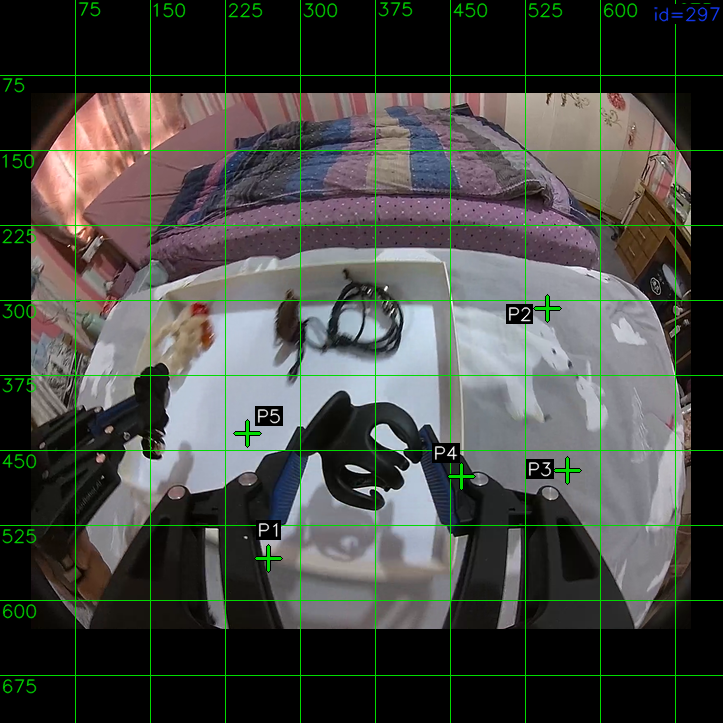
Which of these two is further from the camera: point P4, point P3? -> Point P3
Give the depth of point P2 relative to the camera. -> 20.4 centimeters
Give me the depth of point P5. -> 19.7 centimeters
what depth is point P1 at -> 15.2 centimeters
